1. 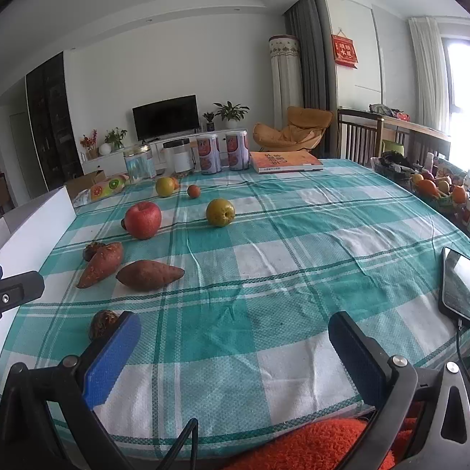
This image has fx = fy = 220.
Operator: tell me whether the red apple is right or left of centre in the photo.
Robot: left
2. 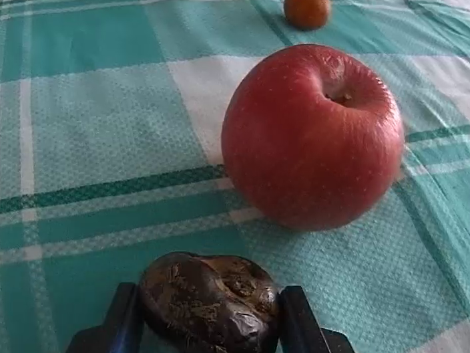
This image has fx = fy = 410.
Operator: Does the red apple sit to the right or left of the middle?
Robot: right
